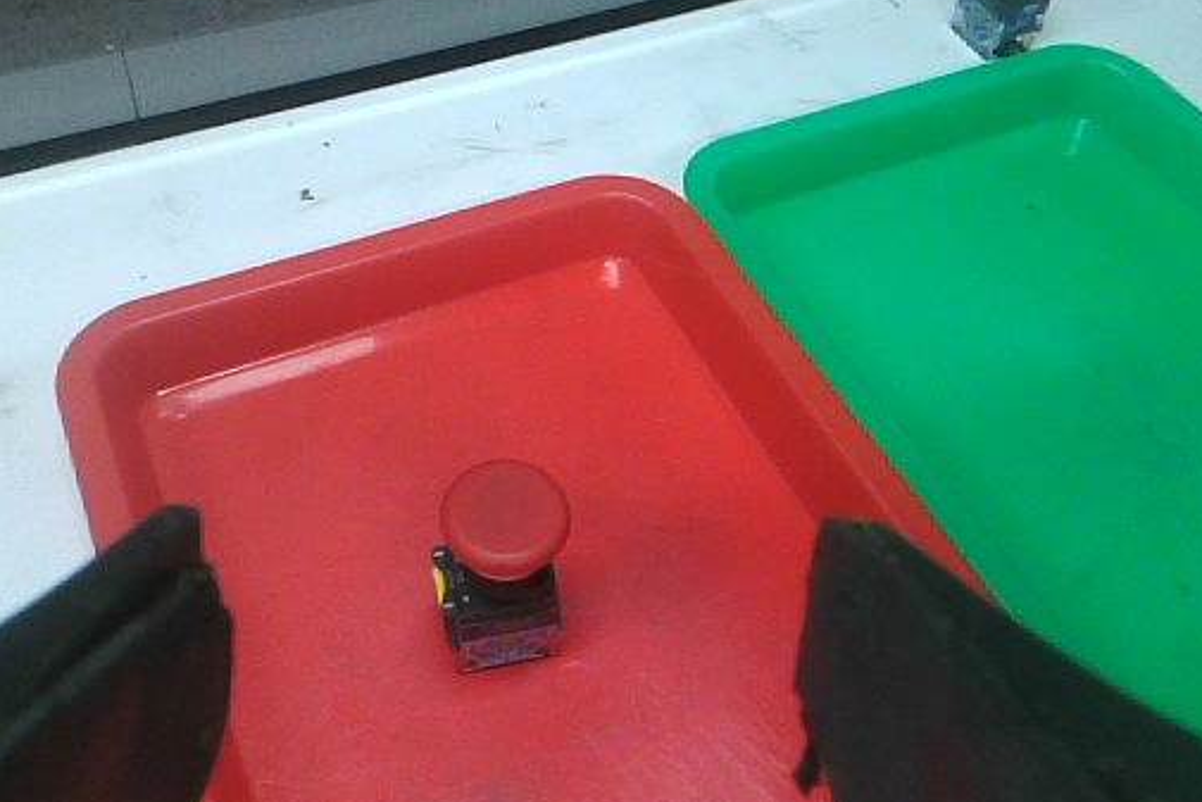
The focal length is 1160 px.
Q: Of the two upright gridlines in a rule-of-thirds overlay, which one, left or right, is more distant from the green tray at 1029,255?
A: left
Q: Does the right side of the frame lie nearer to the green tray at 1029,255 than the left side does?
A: yes
